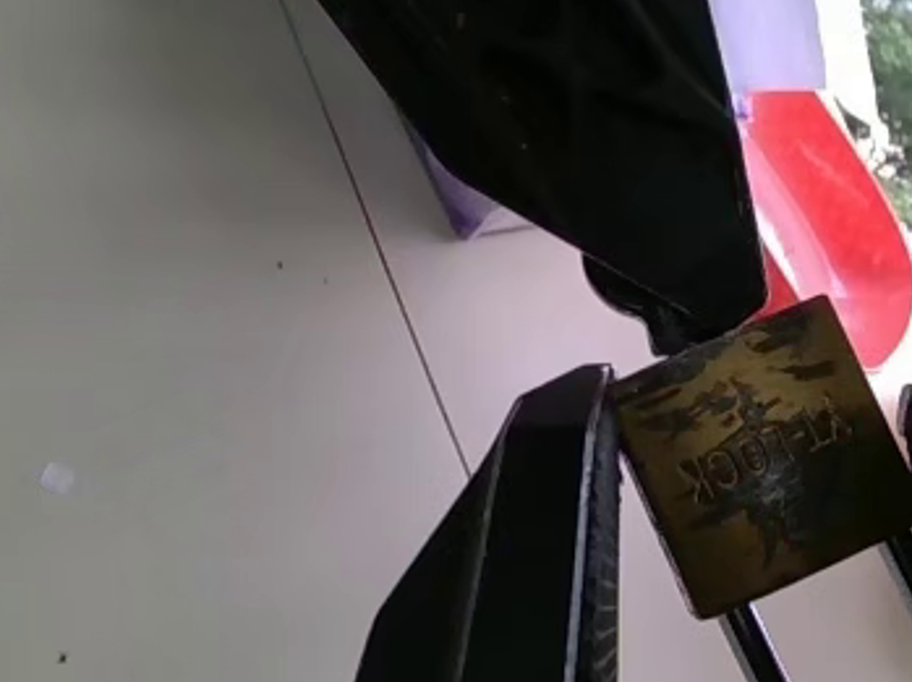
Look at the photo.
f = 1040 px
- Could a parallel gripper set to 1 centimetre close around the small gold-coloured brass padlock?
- nope
